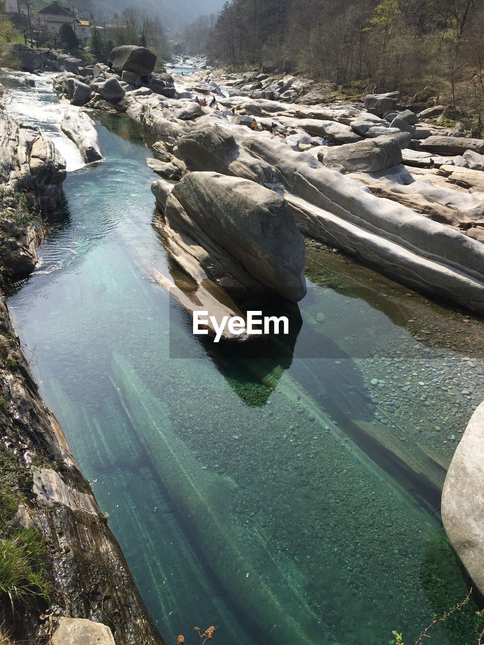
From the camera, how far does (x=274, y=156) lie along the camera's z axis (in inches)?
539

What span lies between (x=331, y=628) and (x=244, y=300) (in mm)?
5721

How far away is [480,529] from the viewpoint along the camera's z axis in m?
4.45

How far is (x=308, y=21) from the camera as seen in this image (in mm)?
54344

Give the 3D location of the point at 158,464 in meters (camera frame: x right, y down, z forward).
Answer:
(-1.07, 1.81, 5.70)

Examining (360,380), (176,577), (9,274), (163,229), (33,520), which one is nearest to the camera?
(33,520)

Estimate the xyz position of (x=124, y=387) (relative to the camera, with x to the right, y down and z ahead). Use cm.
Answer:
(-180, 100, 684)

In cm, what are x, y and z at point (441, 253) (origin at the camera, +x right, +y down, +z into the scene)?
(434, -150, 973)

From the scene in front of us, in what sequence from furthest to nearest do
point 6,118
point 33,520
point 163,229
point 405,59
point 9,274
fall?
point 405,59, point 6,118, point 163,229, point 9,274, point 33,520

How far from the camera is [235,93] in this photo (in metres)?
42.8

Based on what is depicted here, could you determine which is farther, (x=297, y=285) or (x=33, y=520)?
(x=297, y=285)

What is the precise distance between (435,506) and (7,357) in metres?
5.35

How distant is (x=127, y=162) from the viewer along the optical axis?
59.6 ft

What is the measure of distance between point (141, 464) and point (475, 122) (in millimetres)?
23300

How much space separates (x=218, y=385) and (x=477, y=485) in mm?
3771

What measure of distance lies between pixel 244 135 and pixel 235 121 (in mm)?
10354

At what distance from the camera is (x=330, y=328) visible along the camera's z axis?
8.68 meters

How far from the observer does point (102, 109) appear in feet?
93.6

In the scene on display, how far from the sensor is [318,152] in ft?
54.6

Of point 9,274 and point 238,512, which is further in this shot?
point 9,274

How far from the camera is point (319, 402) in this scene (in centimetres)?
686

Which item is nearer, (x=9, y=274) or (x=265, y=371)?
(x=265, y=371)

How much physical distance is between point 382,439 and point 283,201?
452 cm
